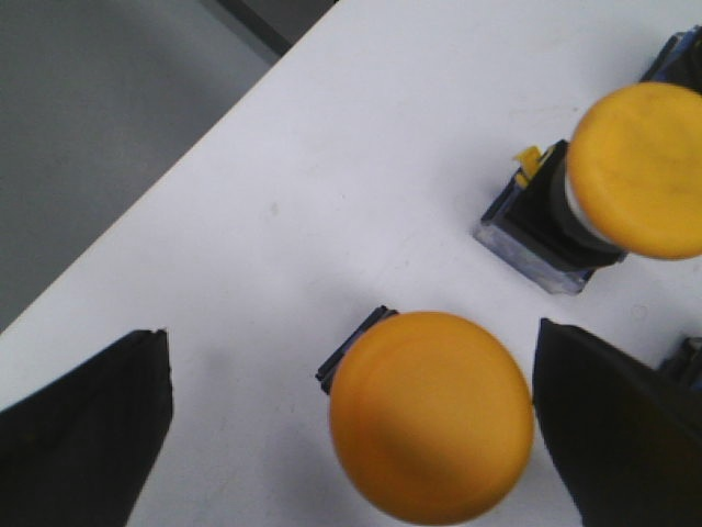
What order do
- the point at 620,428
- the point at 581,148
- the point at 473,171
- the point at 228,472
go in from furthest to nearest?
the point at 473,171 > the point at 228,472 > the point at 581,148 > the point at 620,428

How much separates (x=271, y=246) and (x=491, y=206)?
7.3cm

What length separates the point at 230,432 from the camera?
0.554 ft

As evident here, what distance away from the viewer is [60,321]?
172 mm

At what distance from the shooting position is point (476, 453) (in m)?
0.098

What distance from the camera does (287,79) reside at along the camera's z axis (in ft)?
0.623

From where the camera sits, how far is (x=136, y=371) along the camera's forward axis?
0.292 ft

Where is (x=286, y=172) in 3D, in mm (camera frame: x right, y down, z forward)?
(-22, -23, 184)

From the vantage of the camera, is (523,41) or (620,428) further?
(523,41)

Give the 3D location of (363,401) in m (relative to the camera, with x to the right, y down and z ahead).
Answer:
(0.002, 0.030, 0.099)

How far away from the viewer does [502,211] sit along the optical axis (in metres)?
0.155

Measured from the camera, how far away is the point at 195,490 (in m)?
0.165

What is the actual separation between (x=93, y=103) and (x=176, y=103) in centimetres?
14.6

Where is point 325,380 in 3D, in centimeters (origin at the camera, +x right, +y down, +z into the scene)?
(-0.8, 4.2, 16.0)

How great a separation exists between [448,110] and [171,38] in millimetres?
954

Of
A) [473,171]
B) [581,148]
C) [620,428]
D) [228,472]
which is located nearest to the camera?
[620,428]

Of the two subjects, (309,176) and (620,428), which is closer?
(620,428)

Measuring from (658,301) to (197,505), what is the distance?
16.2cm

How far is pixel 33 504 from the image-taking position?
63 mm

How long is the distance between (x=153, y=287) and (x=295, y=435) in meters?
0.066

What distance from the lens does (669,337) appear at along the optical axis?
18.1 cm

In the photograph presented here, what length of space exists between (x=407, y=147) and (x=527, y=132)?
4.3cm

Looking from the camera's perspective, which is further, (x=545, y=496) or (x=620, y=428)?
(x=545, y=496)
